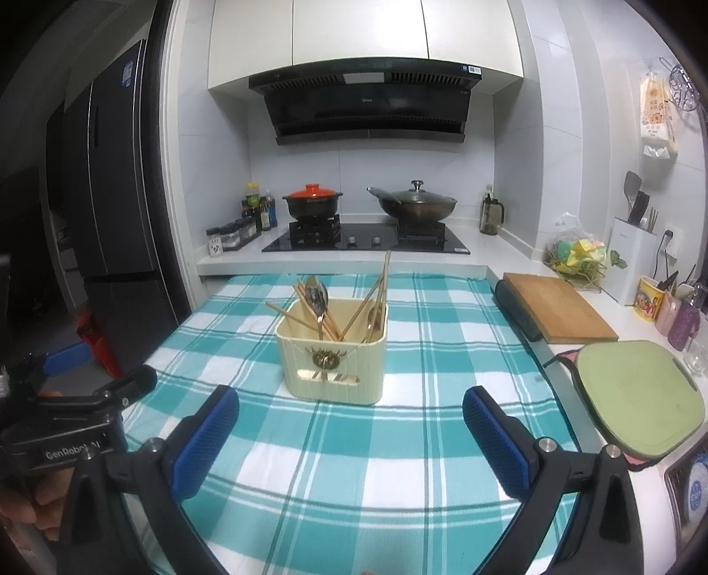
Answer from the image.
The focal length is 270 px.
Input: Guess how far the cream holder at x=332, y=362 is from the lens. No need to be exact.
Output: I'd say 37 cm.
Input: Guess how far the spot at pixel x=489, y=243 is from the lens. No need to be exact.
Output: I'd say 98 cm.
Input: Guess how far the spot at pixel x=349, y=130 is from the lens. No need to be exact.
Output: I'd say 104 cm.
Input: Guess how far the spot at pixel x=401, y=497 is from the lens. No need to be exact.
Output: I'd say 27 cm.
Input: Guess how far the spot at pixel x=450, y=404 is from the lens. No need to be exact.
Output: I'd say 40 cm.
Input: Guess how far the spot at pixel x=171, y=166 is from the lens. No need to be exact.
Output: I'd say 68 cm.
